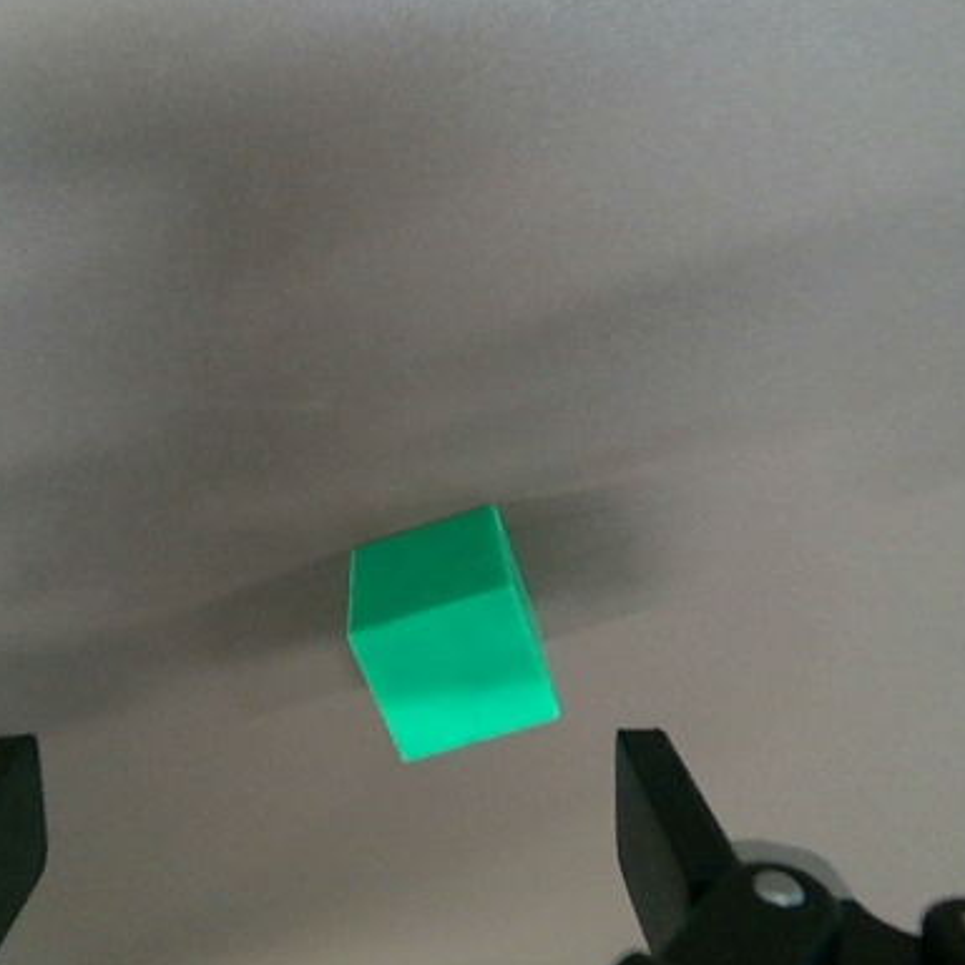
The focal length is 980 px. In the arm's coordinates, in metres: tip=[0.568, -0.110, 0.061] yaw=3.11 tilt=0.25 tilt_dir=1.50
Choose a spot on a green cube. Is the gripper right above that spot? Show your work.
Green cube: pixel (443, 629)
Spot straight below the gripper: (345, 586)
Error right in the image ~ 0.021 m
Error up in the image ~ -0.001 m
Image right, in the arm's axes = (cos(yaw), sin(yaw)) = (cos(3.11), sin(3.11)) = (-1.000, 0.032)
Image up, in the arm's axes = (-sin(yaw), cos(yaw)) = (-0.032, -1.000)
Move = error right * image right + error up * image up = 0.021 * (-1.000, 0.032) + (-0.001) * (-0.032, -1.000) = (-0.021, 0.002) m
Goal = tip + move = (0.568, -0.110) + (-0.021, 0.002) = (0.547, -0.108) m
Distance to move = sqrt((-0.021)**2 + 0.002**2) = 0.021 m
Lined up (within 0.02 m)? 0.021 >= 0.02, so no
